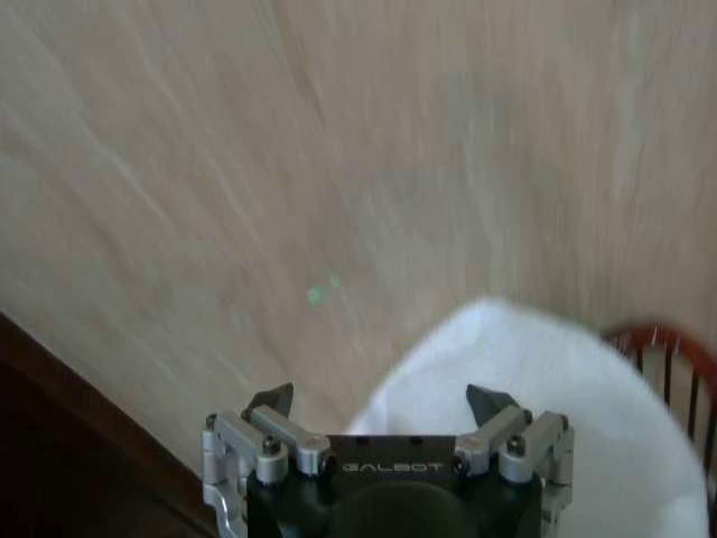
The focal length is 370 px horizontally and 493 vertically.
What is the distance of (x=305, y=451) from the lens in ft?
0.43
